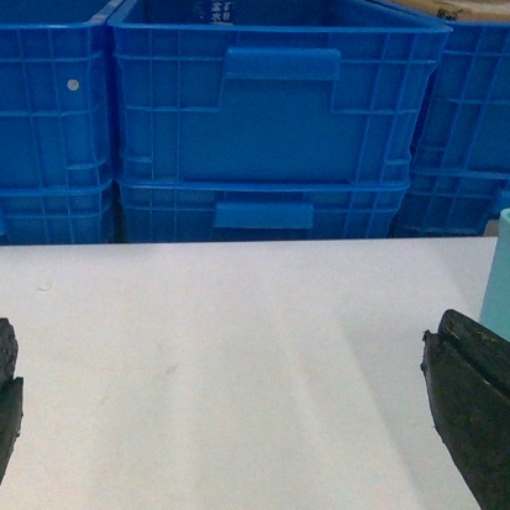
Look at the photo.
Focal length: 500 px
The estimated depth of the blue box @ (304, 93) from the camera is 0.475 metres.
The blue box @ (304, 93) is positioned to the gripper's right.
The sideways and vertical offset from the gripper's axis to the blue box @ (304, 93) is 0.110 metres right and 0.063 metres down.
